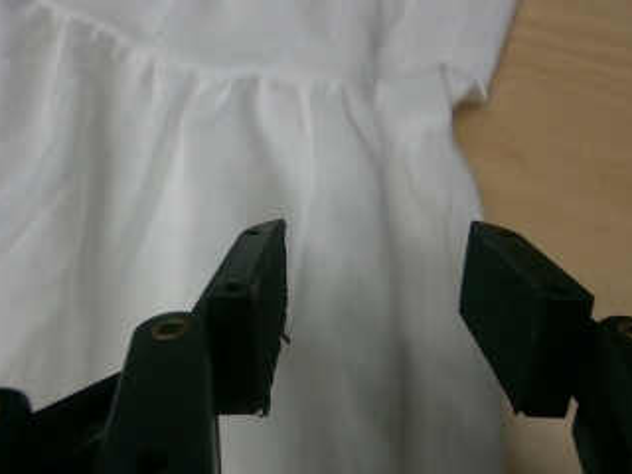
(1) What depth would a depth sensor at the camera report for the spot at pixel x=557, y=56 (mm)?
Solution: 205 millimeters
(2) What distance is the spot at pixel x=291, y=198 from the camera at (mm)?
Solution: 171 millimeters
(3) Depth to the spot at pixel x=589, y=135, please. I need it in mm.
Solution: 174 millimeters
